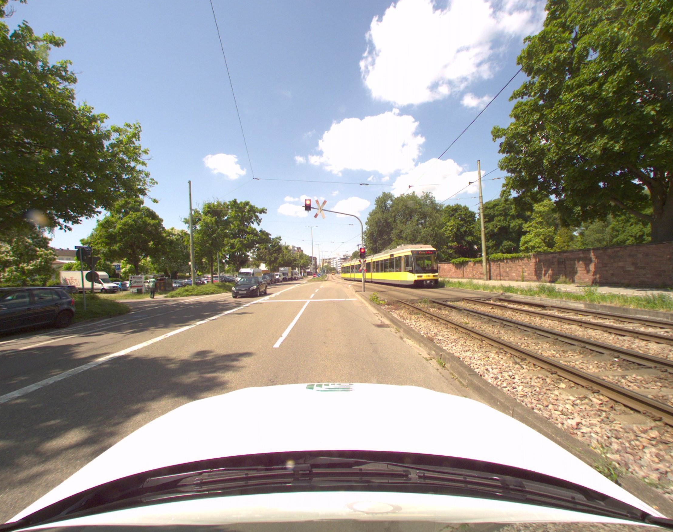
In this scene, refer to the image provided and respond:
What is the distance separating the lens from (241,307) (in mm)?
13369

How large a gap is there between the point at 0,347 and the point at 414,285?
21.4 metres

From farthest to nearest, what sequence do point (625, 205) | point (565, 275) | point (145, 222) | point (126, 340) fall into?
point (145, 222) > point (565, 275) > point (625, 205) > point (126, 340)

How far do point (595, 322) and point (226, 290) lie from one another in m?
27.9

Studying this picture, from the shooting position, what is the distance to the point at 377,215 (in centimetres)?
6090

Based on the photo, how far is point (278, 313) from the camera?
11131 millimetres

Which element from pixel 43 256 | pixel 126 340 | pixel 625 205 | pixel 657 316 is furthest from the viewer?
pixel 43 256

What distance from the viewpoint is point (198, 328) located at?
8103 millimetres

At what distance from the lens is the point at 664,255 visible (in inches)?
521

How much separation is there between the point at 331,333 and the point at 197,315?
263 inches

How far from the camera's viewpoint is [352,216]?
20.1 metres

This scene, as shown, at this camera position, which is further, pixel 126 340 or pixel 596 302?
pixel 596 302

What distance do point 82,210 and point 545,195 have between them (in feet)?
73.8

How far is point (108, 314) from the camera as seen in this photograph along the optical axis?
41.3ft

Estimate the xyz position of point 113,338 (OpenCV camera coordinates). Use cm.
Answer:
(-569, 183, 721)

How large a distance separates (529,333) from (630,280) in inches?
493

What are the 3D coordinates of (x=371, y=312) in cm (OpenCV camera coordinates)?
(128, 175, 1100)

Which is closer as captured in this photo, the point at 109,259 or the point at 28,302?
the point at 28,302

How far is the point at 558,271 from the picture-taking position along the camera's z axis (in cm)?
1916

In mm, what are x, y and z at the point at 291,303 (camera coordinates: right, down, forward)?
(-2377, 1895, 14929)

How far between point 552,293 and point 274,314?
11304mm

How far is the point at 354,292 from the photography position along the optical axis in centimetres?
2163

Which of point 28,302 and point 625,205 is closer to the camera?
point 28,302
